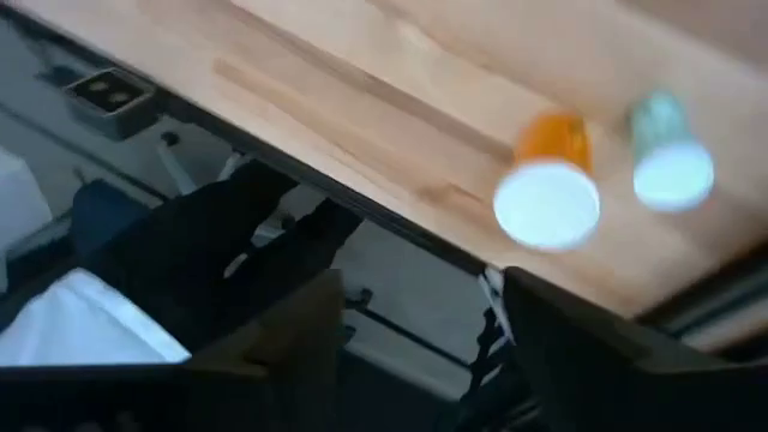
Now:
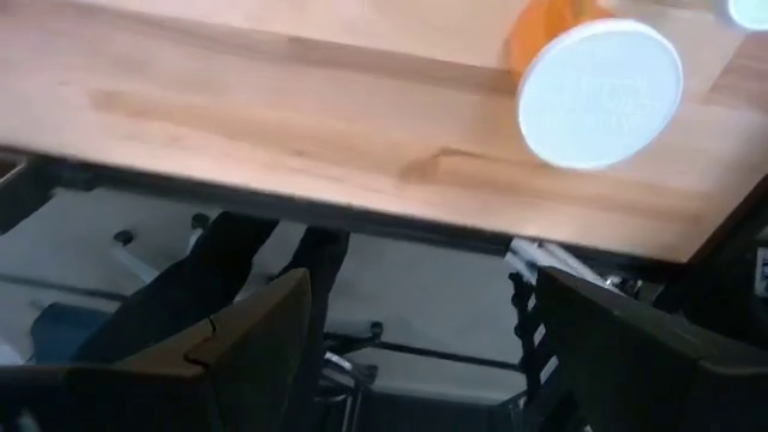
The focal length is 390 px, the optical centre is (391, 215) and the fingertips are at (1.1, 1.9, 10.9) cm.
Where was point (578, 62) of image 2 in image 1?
[541, 184]
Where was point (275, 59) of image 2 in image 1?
[352, 84]
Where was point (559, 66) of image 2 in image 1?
[527, 181]
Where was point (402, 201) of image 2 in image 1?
[413, 211]
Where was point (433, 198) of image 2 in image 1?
[438, 218]
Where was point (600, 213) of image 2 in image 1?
[558, 269]
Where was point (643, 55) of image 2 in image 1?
[579, 199]
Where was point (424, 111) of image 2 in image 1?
[447, 155]
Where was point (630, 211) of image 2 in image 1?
[580, 276]
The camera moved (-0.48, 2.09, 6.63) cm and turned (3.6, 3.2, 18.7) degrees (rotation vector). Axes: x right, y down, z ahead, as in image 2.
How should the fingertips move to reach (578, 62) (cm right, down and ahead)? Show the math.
Match in image 1: (541, 184)
Lens distortion: small
With the camera's turn undone = (541, 184) rotated by (-3.6, -3.2, -18.7) degrees = (503, 167)
Parallax in y = 167 - 62 = 105 px
Pixels from centre = 167 - 215 = -48 px
Depth = (focal length · move down - pixels from centre · move ahead) / parallax = (390 · 2.09 - (-48) · 6.63) / 105 = (815.1 - (-318.24)) / 105 = 1133.34 / 105 = 10.8 cm
Right of the camera = (x - centre x) · depth / focal length = (578 - 391) · 10.8 / 390 = 5.2 cm
Down from the camera = (y - centre y) · depth / focal length = (62 - 215) · 10.8 / 390 = -4.2 cm
Offset = (right, down, depth) - fingertips = (5.2, -4.2, 10.8) - (1.1, 1.9, 10.9) = (4.1, -6.1, -0.1) cm
Between the fingers? no
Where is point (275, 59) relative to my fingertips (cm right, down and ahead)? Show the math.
Match in image 1: (352, 84)
Lens distortion: small
With the camera's turn undone = (352, 84) rotated by (-3.6, -3.2, -18.7) degrees = (295, 132)
Parallax in y = 132 - 59 = 73 px
Pixels from centre = 132 - 215 = -83 px
Depth = (focal length · move down - pixels from centre · move ahead) / parallax = (390 · 2.09 - (-83) · 6.63) / 73 = (815.1 - (-550.29)) / 73 = 1365.39 / 73 = 18.7 cm
Right of the camera = (x - centre x) · depth / focal length = (275 - 391) · 18.7 / 390 = -5.6 cm
Down from the camera = (y - centre y) · depth / focal length = (59 - 215) · 18.7 / 390 = -7.5 cm
Offset = (right, down, depth) - fingertips = (-5.6, -7.5, 18.7) - (1.1, 1.9, 10.9) = (-6.7, -9.4, 7.8) cm
Between the fingers? no
